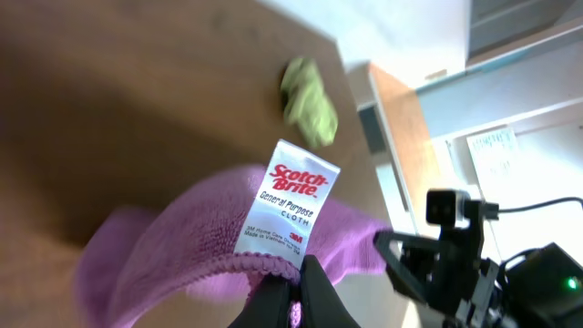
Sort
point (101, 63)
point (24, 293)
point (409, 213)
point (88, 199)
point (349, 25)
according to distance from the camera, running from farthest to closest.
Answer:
1. point (409, 213)
2. point (349, 25)
3. point (101, 63)
4. point (88, 199)
5. point (24, 293)

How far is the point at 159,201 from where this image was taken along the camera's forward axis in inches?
10.91

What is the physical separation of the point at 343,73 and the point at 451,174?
2713 mm

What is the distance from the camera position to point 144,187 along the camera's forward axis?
0.268 meters

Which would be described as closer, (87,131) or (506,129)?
(87,131)

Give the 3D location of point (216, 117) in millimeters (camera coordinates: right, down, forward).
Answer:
(-97, -60, 371)

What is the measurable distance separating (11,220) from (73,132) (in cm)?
7.4

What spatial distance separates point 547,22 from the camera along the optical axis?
5.933ft

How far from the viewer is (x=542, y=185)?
2.799 metres

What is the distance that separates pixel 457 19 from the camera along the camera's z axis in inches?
42.44

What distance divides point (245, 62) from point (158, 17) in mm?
149

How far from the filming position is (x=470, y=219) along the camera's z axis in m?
0.308

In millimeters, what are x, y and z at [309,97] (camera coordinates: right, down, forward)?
(27, -114, 508)

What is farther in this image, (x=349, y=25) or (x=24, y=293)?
(x=349, y=25)

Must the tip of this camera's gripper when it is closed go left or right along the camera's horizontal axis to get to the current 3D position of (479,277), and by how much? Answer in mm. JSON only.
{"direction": "right", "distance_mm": 171}

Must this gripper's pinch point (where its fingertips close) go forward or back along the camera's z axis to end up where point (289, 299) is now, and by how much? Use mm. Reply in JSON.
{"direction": "back", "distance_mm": 23}

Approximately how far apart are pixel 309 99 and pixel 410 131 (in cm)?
126.9

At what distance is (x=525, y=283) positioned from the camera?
11.30 inches

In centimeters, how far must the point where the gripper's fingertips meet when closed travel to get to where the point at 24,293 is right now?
19.6

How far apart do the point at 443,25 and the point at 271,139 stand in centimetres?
97.4

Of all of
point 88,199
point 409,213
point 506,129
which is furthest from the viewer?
point 506,129

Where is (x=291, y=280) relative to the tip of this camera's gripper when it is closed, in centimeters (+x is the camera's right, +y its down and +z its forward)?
(0.0, -0.4, -1.9)

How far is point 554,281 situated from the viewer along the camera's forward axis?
0.897ft

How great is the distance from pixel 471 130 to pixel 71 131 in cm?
327.5

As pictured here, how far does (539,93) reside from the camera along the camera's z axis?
100.96 inches

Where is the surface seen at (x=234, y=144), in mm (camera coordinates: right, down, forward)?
(-78, -27, 388)
